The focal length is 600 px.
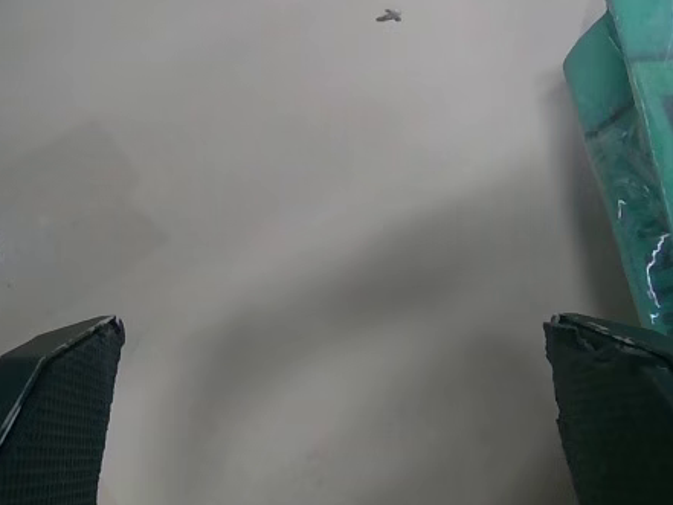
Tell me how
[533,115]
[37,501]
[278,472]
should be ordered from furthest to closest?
[533,115]
[278,472]
[37,501]

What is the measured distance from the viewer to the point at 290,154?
0.16 m

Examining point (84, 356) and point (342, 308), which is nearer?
point (84, 356)

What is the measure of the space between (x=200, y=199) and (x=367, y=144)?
4.7cm

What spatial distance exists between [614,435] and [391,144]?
10.1cm

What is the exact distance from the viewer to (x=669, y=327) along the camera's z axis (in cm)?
11.9

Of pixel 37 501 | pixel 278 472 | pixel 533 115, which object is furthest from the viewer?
pixel 533 115

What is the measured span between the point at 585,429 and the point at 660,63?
83 millimetres

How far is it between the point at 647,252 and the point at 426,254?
0.05 m

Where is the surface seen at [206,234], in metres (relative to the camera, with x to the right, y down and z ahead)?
(-0.032, -0.005, 0.150)

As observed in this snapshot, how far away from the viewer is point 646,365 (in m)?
0.08

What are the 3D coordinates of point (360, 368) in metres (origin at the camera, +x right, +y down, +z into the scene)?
(0.005, 0.026, 0.134)

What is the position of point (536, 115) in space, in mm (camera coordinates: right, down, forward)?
(54, -37, 170)

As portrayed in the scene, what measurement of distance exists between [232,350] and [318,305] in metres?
0.02

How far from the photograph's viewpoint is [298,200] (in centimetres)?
15.5

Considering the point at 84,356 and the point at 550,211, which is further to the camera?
the point at 550,211

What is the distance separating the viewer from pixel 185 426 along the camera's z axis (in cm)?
12.8

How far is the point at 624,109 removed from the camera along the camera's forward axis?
136 mm

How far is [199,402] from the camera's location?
0.13 meters

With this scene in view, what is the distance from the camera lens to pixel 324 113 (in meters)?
0.17

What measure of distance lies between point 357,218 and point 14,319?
87 mm

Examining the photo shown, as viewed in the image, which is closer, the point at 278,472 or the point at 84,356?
the point at 84,356

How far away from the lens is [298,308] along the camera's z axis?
0.460 feet
